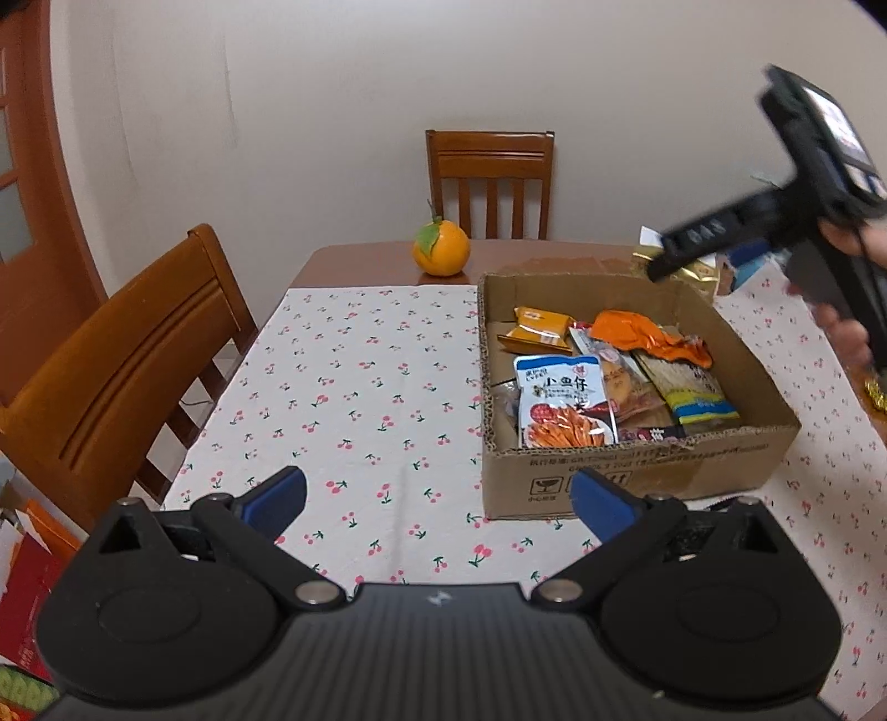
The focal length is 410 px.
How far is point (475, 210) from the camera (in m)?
1.222
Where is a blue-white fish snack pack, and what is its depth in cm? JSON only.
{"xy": [563, 402], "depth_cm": 31.1}
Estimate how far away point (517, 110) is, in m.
1.049
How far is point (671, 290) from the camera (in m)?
0.421
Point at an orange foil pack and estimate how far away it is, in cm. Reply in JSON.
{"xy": [643, 333], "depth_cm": 37.5}
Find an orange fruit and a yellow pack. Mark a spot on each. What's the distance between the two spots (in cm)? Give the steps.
Orange fruit: at (441, 250), depth: about 53.7 cm
Yellow pack: at (541, 330), depth: about 38.5 cm
Difference in the image plane: about 15.6 cm
Depth difference = 53.7 - 38.5 = 15.2 cm
Distance = sqrt(difference in the image plane^2 + depth difference^2) = sqrt(15.6^2 + 15.2^2) = 21.8 cm
